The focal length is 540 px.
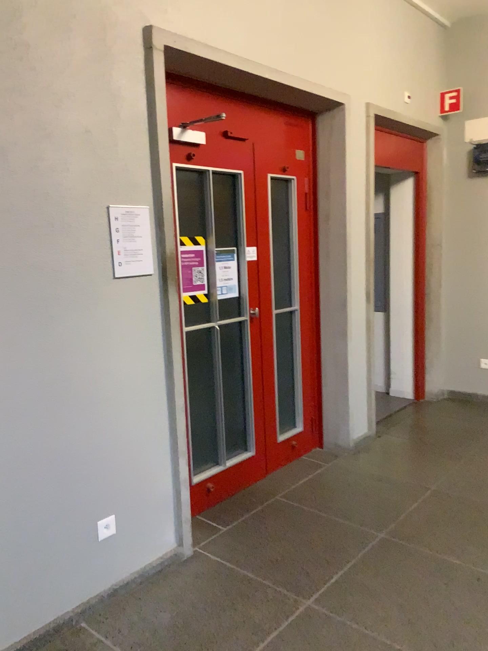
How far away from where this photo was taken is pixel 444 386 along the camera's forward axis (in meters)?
4.94

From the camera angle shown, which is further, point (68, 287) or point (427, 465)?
point (427, 465)

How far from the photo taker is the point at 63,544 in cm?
217

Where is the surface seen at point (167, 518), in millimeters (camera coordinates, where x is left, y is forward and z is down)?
(361, 2580, 961)

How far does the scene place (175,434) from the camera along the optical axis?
8.41 feet

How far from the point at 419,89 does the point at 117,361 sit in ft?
11.5

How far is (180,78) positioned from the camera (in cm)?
270

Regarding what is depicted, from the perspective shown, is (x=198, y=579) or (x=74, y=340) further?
(x=198, y=579)

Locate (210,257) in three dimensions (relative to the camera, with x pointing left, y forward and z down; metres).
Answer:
(0.18, 3.11, -0.35)

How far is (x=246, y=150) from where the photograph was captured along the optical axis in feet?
10.4

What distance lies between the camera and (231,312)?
3.17m

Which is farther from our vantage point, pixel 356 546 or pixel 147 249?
pixel 356 546

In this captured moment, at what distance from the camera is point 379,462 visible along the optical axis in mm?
3654

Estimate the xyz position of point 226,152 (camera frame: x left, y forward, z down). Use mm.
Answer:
(95, 3059, -942)

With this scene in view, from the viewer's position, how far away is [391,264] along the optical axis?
16.0 ft

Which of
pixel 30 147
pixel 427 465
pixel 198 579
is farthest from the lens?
pixel 427 465

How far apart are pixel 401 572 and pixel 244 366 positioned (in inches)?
55.5

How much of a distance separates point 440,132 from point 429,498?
3.16 metres

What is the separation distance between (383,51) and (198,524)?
344 centimetres

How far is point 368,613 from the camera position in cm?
220

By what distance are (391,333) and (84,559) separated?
3421 millimetres

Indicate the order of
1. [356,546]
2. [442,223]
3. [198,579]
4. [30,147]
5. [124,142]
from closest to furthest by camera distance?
[30,147] → [124,142] → [198,579] → [356,546] → [442,223]

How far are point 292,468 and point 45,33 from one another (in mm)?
2820
